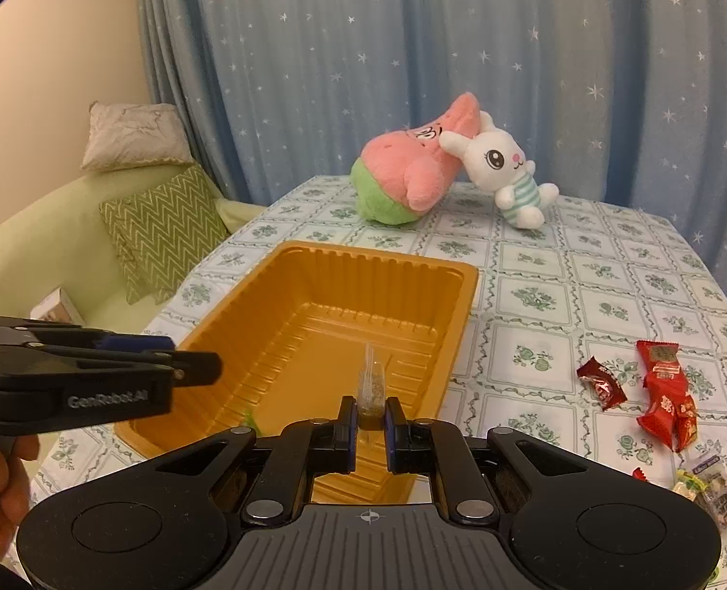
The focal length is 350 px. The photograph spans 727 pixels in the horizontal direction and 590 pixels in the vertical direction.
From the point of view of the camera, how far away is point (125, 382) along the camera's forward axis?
9.8cm

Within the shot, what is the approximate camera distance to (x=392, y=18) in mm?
665

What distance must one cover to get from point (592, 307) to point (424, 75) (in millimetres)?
707

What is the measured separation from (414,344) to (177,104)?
54.73 inches

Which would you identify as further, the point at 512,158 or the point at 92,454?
the point at 512,158

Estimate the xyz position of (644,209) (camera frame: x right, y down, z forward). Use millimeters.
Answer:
(598, -196, 578)

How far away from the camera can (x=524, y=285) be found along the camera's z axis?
38.2 centimetres

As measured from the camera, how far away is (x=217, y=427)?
273 millimetres

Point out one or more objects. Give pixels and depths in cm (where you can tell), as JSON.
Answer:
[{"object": "green sofa", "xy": [82, 237], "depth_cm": 91.1}, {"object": "orange tray", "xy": [461, 294], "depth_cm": 28.8}, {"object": "small dark red candy", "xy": [601, 383], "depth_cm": 24.9}, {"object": "clear-wrapped brown snack", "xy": [372, 388]}, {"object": "red packet", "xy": [667, 388], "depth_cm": 21.9}]

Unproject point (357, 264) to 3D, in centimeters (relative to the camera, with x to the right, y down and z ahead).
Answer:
(-0.5, -3.1, 35.6)

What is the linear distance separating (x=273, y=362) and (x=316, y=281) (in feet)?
0.330

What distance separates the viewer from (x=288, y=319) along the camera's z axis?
37.5 centimetres

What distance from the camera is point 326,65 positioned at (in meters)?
0.806

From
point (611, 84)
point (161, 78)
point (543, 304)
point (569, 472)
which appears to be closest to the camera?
point (569, 472)

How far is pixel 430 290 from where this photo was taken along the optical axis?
33.4cm

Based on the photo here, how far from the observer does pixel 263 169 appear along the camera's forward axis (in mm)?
1214

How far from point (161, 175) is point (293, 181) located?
0.488 metres
